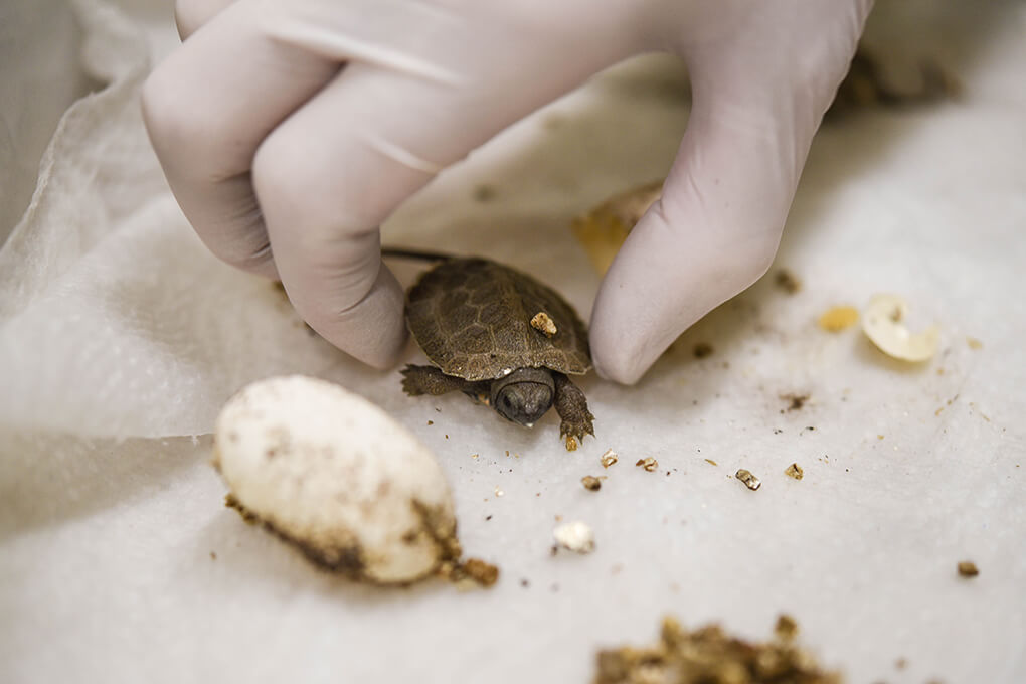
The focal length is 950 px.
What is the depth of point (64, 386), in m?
0.14
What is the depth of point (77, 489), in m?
0.14
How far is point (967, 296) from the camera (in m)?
0.18
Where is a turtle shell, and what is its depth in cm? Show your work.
Pixel: (493, 322)
Endpoints: (406, 300), (586, 347)
Span in pixels = √((586 − 406)² + (347 − 300)²) = 186 px
Physical span ≈ 3.2 cm
Distance from the camera = focal length × physical span / span in pixels = 950 × 3.2 / 186 = 16.3 cm
